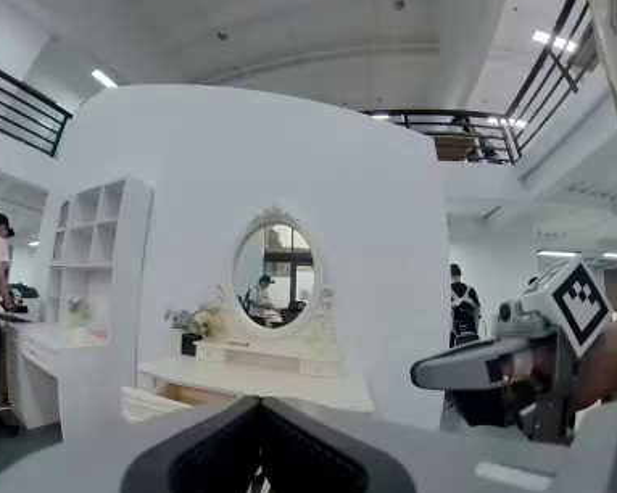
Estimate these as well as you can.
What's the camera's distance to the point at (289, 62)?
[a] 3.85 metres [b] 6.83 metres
a
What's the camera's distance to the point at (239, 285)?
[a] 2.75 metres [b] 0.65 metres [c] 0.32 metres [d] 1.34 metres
d
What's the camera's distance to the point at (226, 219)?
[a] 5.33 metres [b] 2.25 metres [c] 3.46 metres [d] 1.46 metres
d
